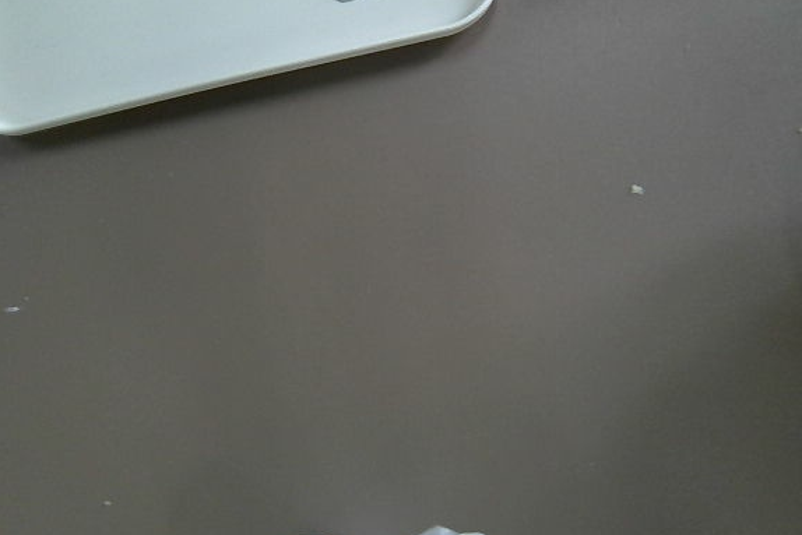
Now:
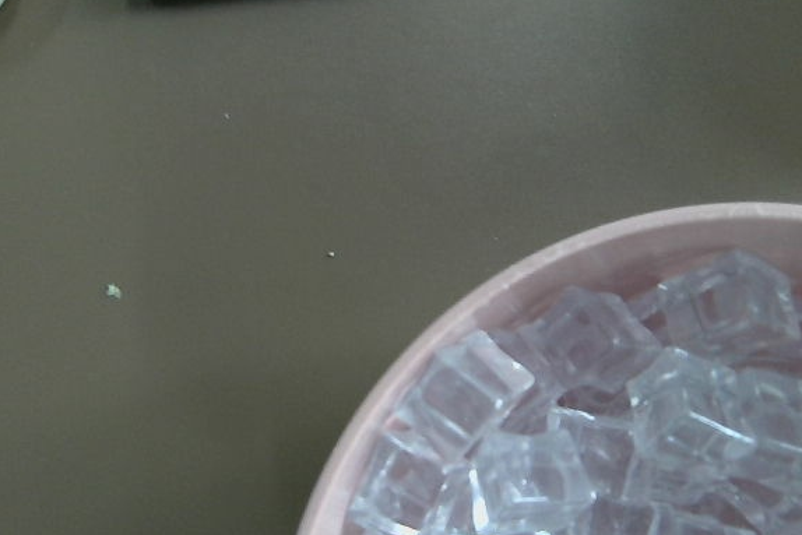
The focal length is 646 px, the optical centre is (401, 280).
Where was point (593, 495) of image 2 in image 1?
out of view
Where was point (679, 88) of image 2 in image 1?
out of view
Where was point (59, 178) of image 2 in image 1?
[567, 117]
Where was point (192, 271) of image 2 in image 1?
[694, 164]
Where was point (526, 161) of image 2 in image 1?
out of view
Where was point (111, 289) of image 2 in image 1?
[634, 188]
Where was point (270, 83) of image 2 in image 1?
[716, 15]
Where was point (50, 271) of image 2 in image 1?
[580, 186]
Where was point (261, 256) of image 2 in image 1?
[747, 142]
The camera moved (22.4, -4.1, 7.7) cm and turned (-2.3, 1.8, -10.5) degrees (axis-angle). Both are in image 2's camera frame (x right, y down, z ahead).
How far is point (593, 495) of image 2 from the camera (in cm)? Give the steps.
Same point in image 1: out of view, so can't triangulate
Depth by eye ≈ 18.5 cm
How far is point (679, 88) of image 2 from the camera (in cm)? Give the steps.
Same point in image 1: out of view, so can't triangulate
Depth by eye ≈ 24.1 cm
